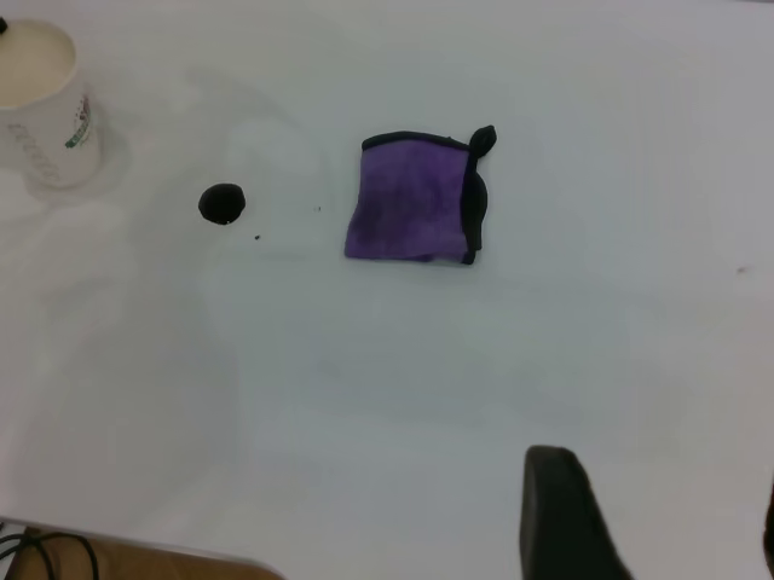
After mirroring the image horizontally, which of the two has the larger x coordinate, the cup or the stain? The cup.
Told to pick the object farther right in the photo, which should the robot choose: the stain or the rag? The rag.
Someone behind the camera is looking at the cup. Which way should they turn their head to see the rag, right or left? Right.
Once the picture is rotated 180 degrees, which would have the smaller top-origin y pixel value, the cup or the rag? The rag.
